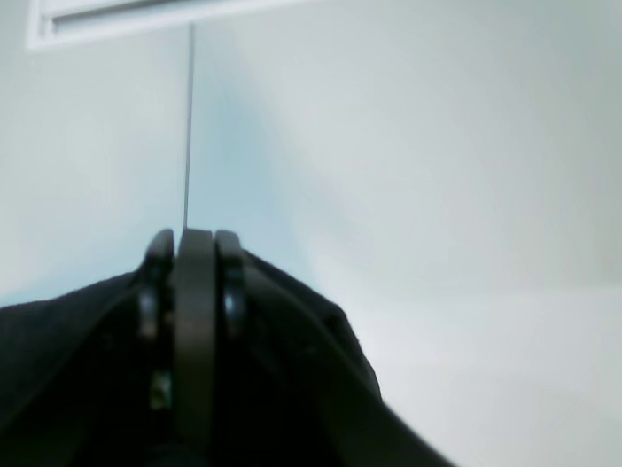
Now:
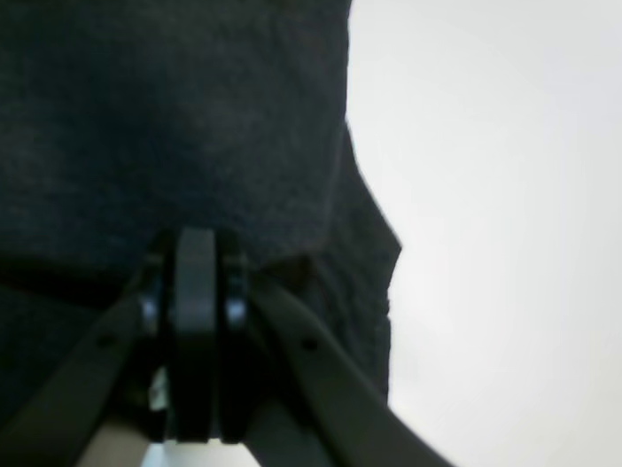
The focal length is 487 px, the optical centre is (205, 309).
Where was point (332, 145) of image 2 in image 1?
out of view
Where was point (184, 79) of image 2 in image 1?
out of view
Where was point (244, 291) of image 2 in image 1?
on the gripper
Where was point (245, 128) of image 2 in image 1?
out of view
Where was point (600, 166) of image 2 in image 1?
out of view
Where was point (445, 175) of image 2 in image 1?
out of view
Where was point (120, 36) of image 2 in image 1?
out of view
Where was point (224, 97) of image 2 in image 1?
out of view
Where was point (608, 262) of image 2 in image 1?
out of view
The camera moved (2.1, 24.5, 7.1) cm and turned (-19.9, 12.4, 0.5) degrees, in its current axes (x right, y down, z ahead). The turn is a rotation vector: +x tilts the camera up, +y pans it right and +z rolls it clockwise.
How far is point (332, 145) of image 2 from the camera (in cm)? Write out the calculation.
In image 1: out of view, so can't triangulate
Estimated depth ~ 17.2 cm
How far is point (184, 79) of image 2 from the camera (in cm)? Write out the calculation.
In image 1: out of view, so can't triangulate
Estimated depth ~ 16.5 cm
